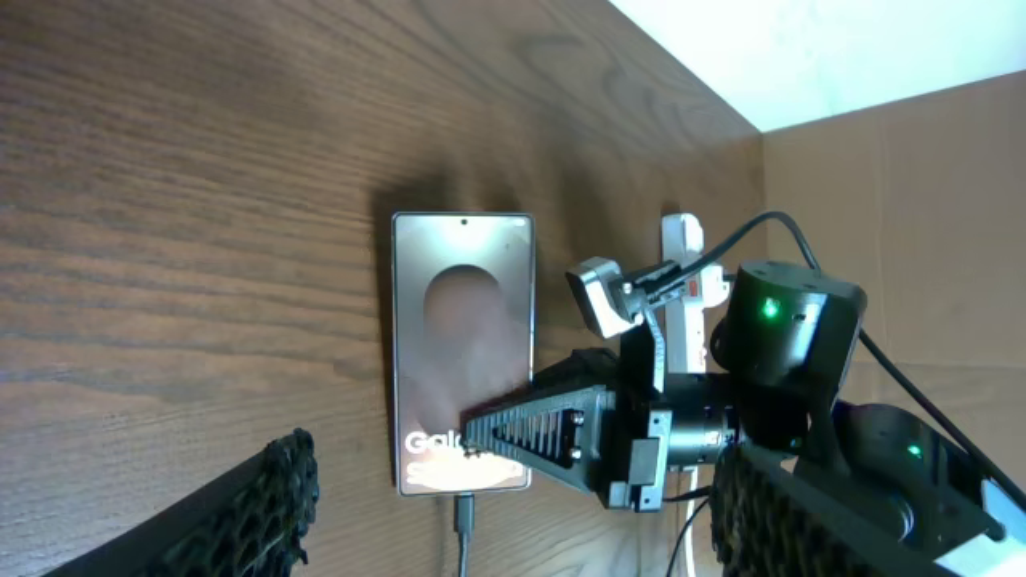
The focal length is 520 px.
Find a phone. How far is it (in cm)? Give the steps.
Position in the image: (460, 250)
Endpoints: (464, 213), (464, 491)
Apparent size = 491 − 213 = 278 px
Actual size ≈ 16.2 cm
Depth = focal length × actual size / apparent size = 520 × 16.2 / 278 = 30.3 cm
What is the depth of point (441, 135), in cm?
34.3
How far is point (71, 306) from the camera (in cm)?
19.5
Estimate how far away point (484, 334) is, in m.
0.292
